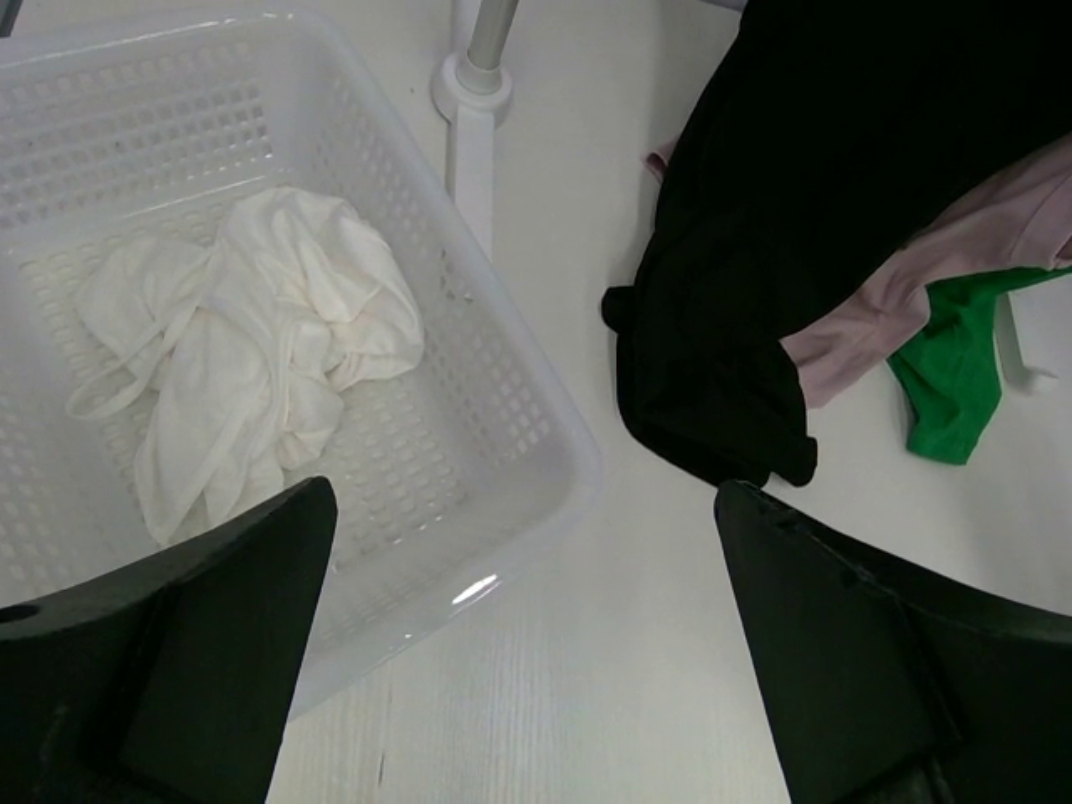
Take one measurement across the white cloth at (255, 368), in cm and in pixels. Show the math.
Real size ≈ 15.9 cm
Edges: (168, 239), (315, 457)
Size in pixels = sqrt((315 - 168)^2 + (457 - 239)^2) = 263 px
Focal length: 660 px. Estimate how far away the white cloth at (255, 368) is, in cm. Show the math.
Distance from the camera = focal length * real size / size in pixels = 660 * 15.9 / 263 = 39.9 cm
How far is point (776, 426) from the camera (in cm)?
45.3
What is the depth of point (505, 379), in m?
0.363
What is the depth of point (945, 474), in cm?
53.0
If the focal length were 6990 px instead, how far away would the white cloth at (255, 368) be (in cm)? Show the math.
Distance from the camera = focal length * real size / size in pixels = 6990 * 15.9 / 263 = 422.6 cm
